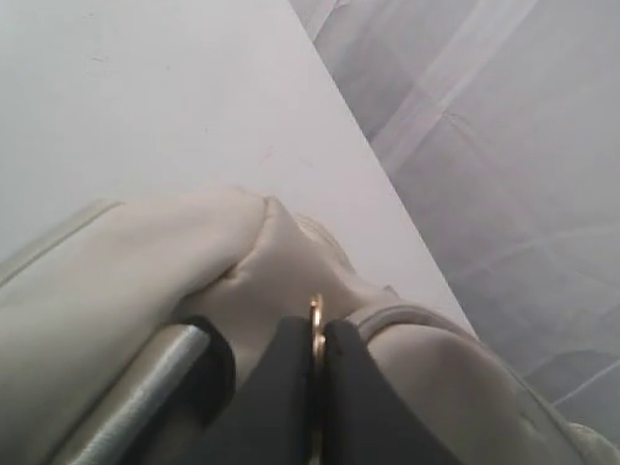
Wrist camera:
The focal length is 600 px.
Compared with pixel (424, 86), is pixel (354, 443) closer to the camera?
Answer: yep
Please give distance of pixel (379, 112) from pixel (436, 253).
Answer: 0.22 m
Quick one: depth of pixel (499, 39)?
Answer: 0.67 m
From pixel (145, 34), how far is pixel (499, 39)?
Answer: 0.39 m
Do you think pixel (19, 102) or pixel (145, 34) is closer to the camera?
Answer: pixel (19, 102)
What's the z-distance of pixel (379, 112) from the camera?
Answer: 0.83 m
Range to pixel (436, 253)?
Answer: 0.75 m
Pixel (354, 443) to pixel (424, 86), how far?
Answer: 0.73 m
